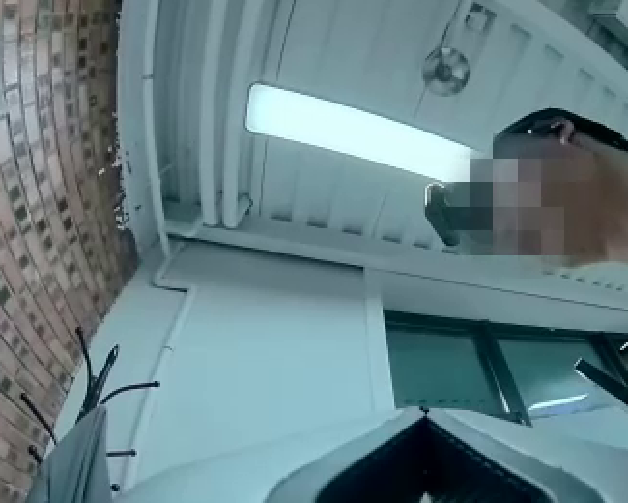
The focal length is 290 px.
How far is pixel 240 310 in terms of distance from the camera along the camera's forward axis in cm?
151.6

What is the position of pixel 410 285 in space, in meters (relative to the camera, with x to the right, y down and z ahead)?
(0.630, 0.225, 1.860)

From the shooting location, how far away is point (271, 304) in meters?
1.569

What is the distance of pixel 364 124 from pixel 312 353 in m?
1.022

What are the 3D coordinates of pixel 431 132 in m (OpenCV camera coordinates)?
(0.451, -0.500, 1.088)

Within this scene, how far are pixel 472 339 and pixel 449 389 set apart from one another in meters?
0.538

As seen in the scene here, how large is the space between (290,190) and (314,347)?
3.080ft

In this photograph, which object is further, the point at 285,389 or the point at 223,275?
the point at 223,275

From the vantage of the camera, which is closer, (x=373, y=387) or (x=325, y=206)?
(x=373, y=387)

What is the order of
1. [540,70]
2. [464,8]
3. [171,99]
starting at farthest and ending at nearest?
1. [171,99]
2. [540,70]
3. [464,8]

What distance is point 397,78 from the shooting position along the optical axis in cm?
135.9

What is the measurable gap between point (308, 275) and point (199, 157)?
0.854 metres

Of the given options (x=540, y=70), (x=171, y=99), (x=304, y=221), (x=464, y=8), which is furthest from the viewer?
(x=304, y=221)

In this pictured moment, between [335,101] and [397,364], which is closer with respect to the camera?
[335,101]

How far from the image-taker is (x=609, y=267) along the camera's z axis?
1.754 m

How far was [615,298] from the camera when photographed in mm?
1835

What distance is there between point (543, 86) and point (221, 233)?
204.0cm

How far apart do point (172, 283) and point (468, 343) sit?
6.555ft

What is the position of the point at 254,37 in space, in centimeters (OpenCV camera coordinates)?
(-29.5, -85.3, 111.1)

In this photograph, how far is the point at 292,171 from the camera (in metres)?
1.749

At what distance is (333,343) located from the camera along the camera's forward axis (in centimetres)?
141.1

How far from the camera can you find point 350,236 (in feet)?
6.311

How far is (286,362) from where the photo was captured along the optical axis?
4.282 feet
